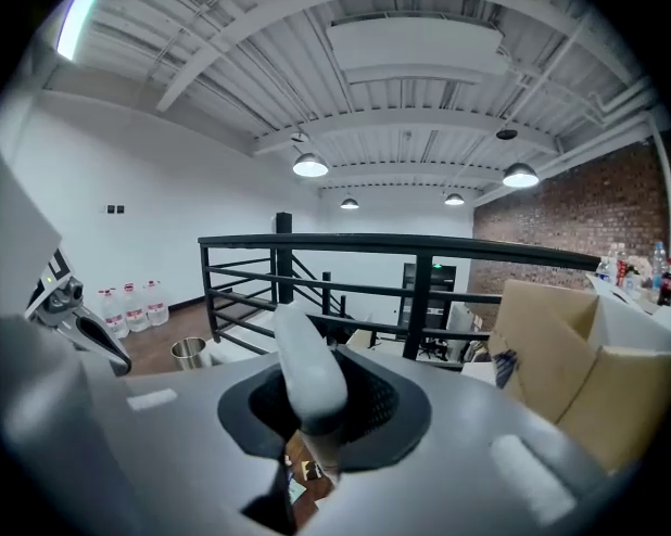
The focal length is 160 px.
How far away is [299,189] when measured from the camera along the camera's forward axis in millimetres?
4503

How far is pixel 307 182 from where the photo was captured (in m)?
4.546

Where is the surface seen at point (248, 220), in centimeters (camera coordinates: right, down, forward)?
(-171.6, -92.9, 291.2)

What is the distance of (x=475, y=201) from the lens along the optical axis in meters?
4.278

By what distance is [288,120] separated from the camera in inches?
83.97

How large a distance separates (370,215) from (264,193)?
3752mm

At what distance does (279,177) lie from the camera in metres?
3.593

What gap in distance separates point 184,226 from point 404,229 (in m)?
5.877

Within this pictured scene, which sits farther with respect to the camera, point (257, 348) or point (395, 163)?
point (395, 163)

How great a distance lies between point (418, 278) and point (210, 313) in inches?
57.45

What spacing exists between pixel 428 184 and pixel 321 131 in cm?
444.8

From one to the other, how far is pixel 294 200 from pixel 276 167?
43.28 inches

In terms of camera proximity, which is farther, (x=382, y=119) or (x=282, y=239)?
(x=382, y=119)

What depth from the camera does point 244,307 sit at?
1654 millimetres

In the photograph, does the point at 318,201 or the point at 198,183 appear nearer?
the point at 198,183

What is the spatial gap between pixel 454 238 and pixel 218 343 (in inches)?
68.73

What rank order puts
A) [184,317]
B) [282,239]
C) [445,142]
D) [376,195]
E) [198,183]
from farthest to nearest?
[376,195], [445,142], [198,183], [184,317], [282,239]

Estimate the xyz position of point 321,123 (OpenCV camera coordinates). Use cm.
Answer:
(-20.1, -232.9, 210.3)

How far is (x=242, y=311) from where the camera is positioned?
1558 millimetres

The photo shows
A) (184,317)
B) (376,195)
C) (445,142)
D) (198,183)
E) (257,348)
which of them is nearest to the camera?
(257,348)

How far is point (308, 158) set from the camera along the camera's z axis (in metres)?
1.923

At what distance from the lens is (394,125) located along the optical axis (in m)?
1.830

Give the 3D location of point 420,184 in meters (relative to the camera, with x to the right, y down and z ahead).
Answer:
(2.975, -2.867, 4.973)
